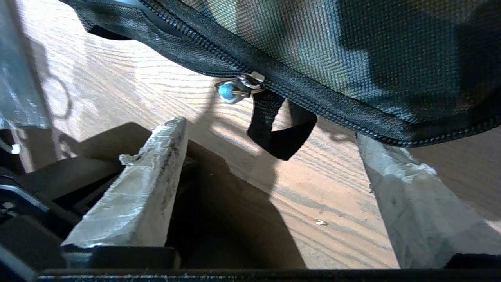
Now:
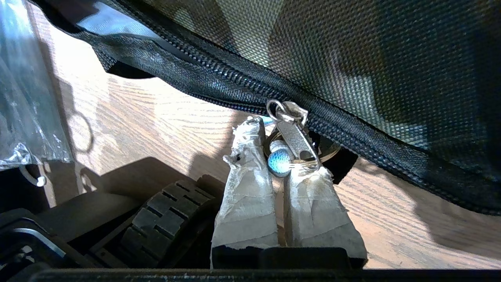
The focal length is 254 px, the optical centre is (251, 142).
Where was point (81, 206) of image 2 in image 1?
[61, 170]
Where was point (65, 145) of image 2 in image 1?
[40, 110]
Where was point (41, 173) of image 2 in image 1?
[15, 140]
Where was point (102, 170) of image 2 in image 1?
[82, 137]
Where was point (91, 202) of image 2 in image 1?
[71, 166]
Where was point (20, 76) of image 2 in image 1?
out of view
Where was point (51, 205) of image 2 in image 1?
[28, 171]
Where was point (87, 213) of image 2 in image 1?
[67, 176]
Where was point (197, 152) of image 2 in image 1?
[178, 117]
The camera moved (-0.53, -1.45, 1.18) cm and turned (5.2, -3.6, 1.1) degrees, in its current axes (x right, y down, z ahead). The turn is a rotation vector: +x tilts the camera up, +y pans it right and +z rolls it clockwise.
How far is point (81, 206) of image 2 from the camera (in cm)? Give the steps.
Match in image 1: (61, 170)
Lens distortion: small
Corrected for the turn = (61, 170) rotated by (-5.2, 3.6, -1.1) degrees = (83, 195)
Disparity in y = 195 - 206 = -11 px
Pixels from centre = 195 - 142 = 53 px
Depth = (focal length * move down - pixels from centre * move ahead) / disparity = (254 * (-1.45) - 53 * 1.18) / (-11) = (-368.3 - 62.54) / (-11) = -430.84 / (-11) = 39.2 cm
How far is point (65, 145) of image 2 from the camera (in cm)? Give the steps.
Match in image 1: (40, 110)
Lens distortion: small
Corrected for the turn = (40, 110) rotated by (-5.2, 3.6, -1.1) degrees = (67, 138)
Disparity in y = 138 - 145 = -7 px, too small to triangulate
Depth by eye ~ 50.8 cm
